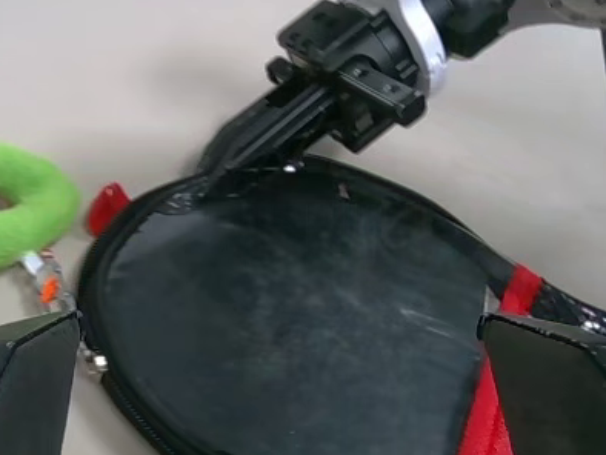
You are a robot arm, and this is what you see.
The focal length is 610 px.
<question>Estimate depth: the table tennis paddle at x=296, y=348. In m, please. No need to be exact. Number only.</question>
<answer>0.22</answer>
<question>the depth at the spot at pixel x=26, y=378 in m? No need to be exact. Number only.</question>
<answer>0.07</answer>
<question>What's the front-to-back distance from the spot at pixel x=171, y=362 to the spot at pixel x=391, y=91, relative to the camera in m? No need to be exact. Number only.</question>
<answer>0.05</answer>
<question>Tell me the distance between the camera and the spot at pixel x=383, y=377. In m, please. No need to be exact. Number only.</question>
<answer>0.22</answer>
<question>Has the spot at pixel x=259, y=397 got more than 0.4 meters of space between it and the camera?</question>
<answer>no</answer>
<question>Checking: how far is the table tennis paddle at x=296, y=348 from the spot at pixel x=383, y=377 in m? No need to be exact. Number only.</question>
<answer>0.03</answer>
